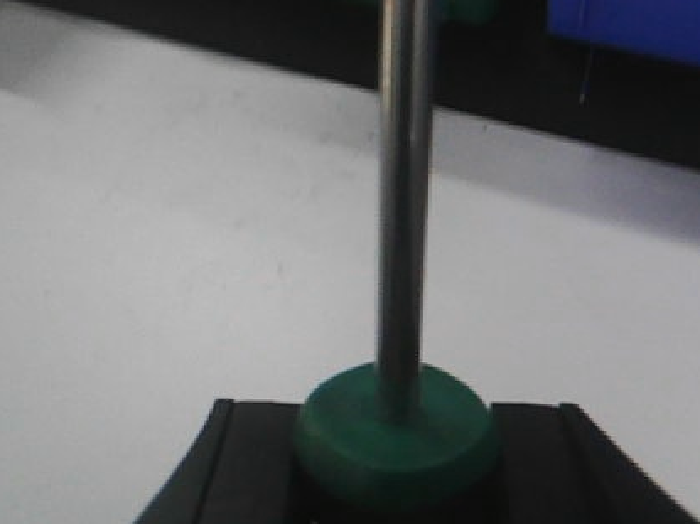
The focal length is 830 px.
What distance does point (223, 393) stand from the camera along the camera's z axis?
0.51m

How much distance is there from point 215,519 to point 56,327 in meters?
0.50

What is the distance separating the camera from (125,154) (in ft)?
2.08

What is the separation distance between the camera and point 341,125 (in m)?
0.63

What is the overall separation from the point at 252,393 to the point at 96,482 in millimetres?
97

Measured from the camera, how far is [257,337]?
53.1cm

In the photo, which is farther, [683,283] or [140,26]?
[140,26]

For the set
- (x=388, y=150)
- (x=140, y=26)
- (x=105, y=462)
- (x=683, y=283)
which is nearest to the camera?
(x=388, y=150)

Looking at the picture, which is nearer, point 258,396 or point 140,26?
point 258,396

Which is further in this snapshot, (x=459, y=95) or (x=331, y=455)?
(x=459, y=95)

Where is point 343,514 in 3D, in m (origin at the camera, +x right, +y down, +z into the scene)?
(-0.001, 0.027, 0.090)

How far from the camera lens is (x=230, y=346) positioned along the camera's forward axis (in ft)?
1.74

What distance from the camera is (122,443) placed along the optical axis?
497mm

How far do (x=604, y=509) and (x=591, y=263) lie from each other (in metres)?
0.48

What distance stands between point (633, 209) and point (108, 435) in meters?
0.37

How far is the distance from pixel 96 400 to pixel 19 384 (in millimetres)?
51

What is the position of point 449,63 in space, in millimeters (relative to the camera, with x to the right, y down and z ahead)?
(76, -151, 628)

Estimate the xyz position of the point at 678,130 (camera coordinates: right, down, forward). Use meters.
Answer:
(0.232, -0.093, 0.578)

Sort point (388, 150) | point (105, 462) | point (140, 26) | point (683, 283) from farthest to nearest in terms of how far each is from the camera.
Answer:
1. point (140, 26)
2. point (683, 283)
3. point (105, 462)
4. point (388, 150)

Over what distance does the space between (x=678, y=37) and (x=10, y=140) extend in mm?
493

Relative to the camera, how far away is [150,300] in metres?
0.55

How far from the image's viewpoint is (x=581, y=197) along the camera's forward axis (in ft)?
1.88

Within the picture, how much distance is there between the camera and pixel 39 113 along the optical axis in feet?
2.19
